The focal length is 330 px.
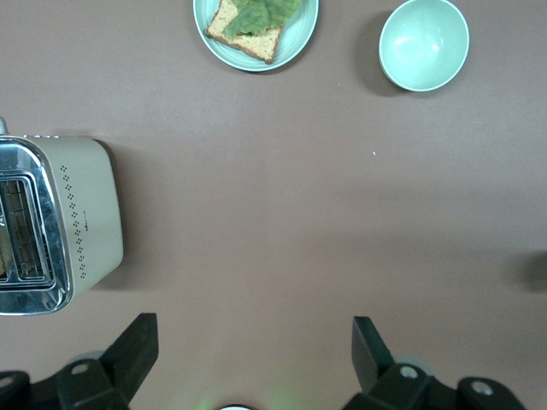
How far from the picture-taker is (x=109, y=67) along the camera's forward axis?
56.2 cm

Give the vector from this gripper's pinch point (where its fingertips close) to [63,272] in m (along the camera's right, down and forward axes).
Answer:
(-0.285, 0.026, 0.292)

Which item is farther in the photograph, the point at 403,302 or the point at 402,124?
the point at 403,302

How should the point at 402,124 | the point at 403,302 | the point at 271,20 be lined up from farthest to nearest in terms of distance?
the point at 403,302, the point at 402,124, the point at 271,20

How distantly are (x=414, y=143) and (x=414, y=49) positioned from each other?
0.152 m

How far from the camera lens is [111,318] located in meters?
0.656

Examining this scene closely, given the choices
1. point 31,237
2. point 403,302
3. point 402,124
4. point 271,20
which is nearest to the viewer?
point 31,237

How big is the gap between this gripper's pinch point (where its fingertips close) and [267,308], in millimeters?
500

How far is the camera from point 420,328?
64.9 cm

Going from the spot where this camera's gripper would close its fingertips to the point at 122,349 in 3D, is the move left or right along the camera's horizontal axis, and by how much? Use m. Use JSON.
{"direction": "left", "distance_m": 0.045}

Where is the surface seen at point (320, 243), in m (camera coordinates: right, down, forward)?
(0.082, 0.066, 0.618)

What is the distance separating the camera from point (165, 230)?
61.7cm

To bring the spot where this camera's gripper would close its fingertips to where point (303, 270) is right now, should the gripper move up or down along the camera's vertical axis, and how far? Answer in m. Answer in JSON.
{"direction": "down", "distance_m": 0.055}

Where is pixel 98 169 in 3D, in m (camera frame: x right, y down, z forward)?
(-0.292, -0.064, 0.541)

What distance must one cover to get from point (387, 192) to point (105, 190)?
1.606 feet

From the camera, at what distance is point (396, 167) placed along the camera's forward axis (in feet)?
1.933

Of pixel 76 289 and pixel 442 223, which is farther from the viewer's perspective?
pixel 442 223

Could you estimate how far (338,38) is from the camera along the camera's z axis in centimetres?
54.9

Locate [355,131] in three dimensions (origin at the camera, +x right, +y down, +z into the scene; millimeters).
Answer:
(138, -134, 578)

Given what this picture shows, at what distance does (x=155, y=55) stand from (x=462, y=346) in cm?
79.3

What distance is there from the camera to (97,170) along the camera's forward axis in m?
0.538

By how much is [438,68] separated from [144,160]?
0.520m

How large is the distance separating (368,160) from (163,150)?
0.365m

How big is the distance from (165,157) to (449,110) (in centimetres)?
50.5

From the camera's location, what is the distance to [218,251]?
624 mm

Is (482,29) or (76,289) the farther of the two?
(482,29)

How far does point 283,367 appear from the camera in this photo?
26.42 inches
